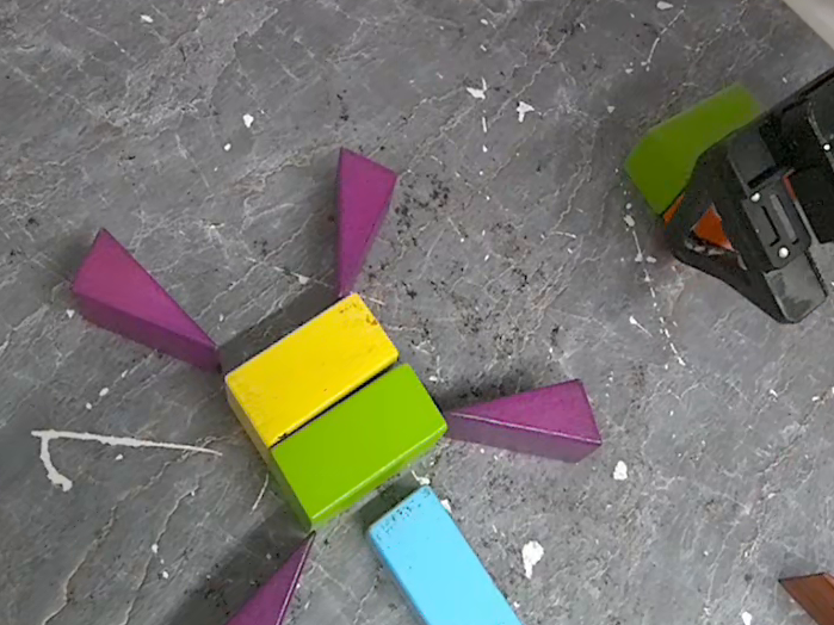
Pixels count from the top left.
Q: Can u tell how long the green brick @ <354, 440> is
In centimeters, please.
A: 6.1 cm
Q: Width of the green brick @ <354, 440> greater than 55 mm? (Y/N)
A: N
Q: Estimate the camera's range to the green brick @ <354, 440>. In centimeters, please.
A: 28.7 cm
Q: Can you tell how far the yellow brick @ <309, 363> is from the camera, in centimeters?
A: 29.5 cm
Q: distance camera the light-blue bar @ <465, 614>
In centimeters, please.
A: 28.6 cm
